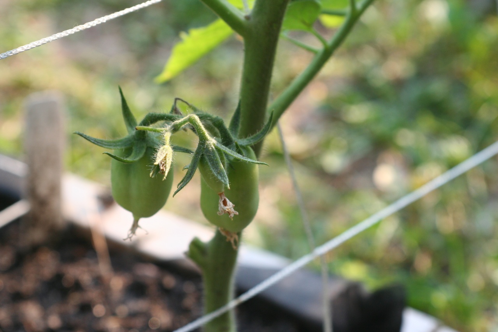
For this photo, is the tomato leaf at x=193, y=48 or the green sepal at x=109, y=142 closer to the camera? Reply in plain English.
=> The green sepal is the nearer one.
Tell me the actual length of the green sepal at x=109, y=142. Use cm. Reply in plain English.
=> 2.6 centimeters end to end.
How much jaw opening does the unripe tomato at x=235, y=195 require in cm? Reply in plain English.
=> Looks like 2.7 centimeters.
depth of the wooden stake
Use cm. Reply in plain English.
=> Roughly 68.7 centimeters from the viewpoint.
